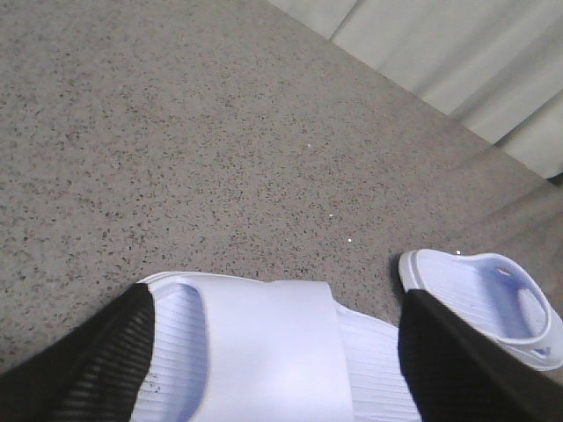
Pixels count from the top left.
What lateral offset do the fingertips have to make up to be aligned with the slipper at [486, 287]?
Right: 215 mm.
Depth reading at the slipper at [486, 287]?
452 mm.
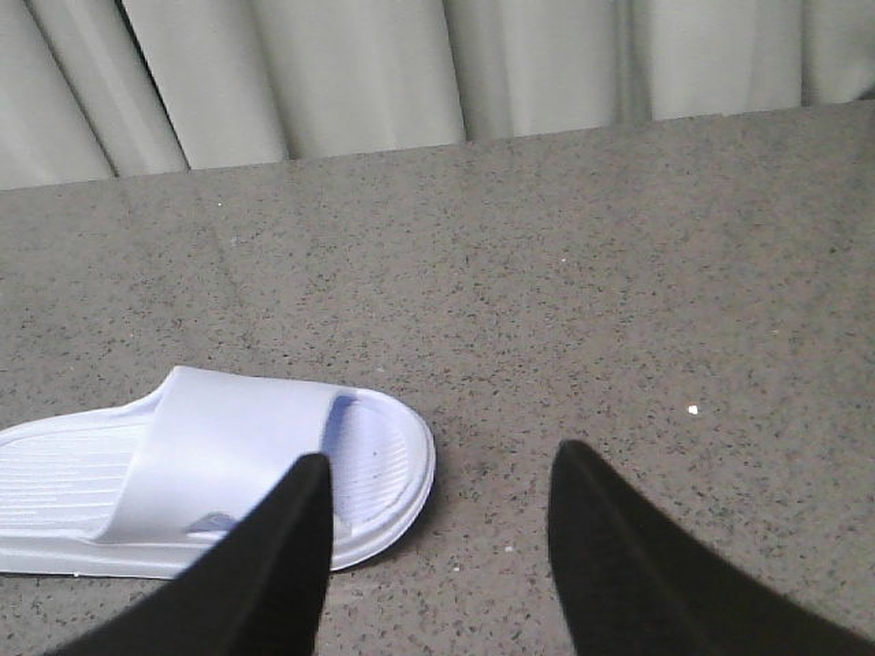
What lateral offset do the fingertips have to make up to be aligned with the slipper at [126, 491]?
Left: 127 mm.
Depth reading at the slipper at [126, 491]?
273 mm.
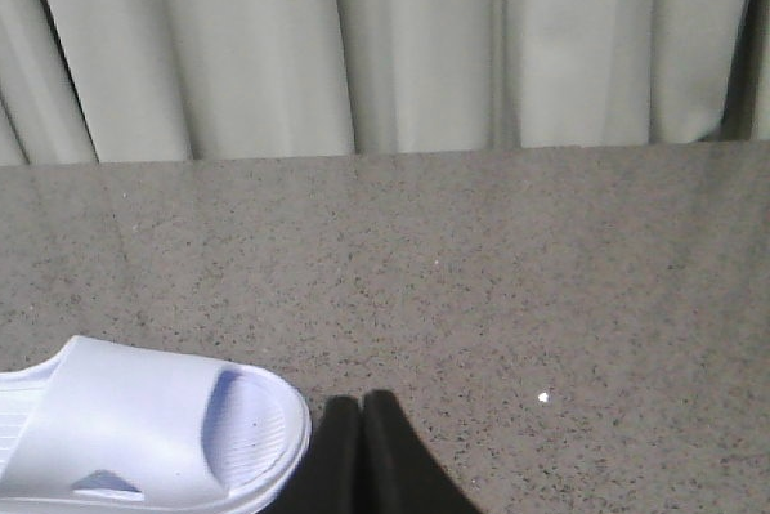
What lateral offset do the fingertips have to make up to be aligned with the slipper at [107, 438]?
Left: 113 mm.
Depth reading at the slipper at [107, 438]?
284 mm.
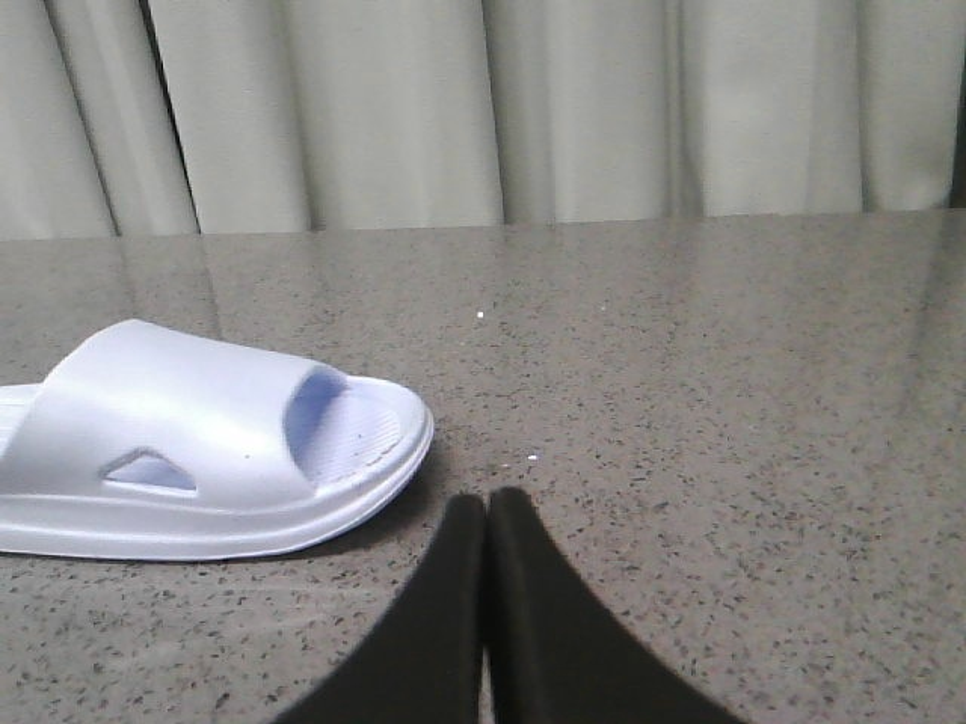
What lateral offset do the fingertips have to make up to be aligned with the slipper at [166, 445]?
Left: 102 mm.
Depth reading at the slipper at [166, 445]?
239 mm.
